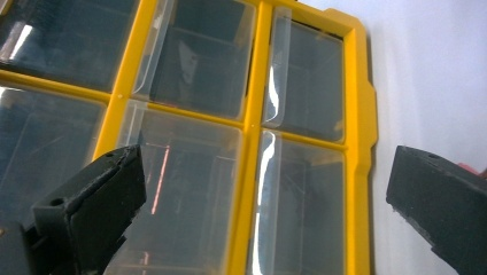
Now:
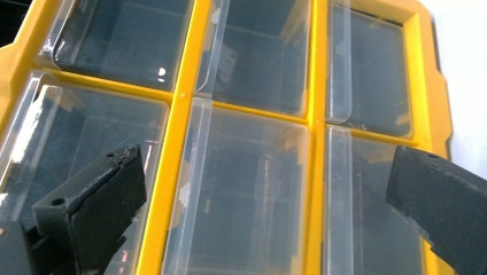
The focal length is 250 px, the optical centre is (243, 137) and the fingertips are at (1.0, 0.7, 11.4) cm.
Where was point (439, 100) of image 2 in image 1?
[368, 109]
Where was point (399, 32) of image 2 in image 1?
[340, 45]
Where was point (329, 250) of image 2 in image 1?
[255, 247]
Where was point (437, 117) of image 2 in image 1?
[364, 125]
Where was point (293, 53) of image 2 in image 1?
[242, 59]
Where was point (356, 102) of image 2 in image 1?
[304, 108]
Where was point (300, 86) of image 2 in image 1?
[240, 91]
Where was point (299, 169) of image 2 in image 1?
[232, 169]
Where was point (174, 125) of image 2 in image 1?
[108, 125]
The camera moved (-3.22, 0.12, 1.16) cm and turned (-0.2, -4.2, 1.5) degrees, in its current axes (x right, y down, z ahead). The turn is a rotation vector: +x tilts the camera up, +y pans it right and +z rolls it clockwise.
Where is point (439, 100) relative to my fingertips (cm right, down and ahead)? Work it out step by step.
Match in image 1: (368, 109)
Lens distortion: small
Corrected for the turn = (368, 109) rotated by (0.2, 4.2, -1.5) degrees = (391, 103)
Shift in x = 391 - 439 = -48 px
Pixels from centre = 391 - 243 = 148 px
Depth = (focal length * move right - pixels from centre * move ahead) / shift = (250 * (-3.22) - 148 * 1.16) / (-48) = (-805 - 171.68) / (-48) = -976.68 / (-48) = 20.3 cm
Right of the camera ≈ 16.1 cm
Down from the camera ≈ -3.1 cm
From the fingertips = (right, down, depth) - fingertips = (16.1, -3.1, 20.3) - (1.0, 0.7, 11.4) = (15.1, -3.8, 8.9) cm
Between the fingers? no
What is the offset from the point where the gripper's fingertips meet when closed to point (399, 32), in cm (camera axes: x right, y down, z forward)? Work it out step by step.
Match in image 1: (340, 45)
Lens distortion: small
Corrected for the turn = (340, 45) rotated by (0.2, 4.2, -1.5) degrees = (359, 38)
Shift in x = 359 - 399 = -40 px
Pixels from centre = 359 - 243 = 116 px
Depth = (focal length * move right - pixels from centre * move ahead) / shift = (250 * (-3.22) - 116 * 1.16) / (-40) = (-805 - 134.56) / (-40) = -939.56 / (-40) = 23.5 cm
Right of the camera ≈ 14.8 cm
Down from the camera ≈ -10.0 cm
From the fingertips = (right, down, depth) - fingertips = (14.8, -10.0, 23.5) - (1.0, 0.7, 11.4) = (13.8, -10.7, 12.1) cm
Between the fingers? no
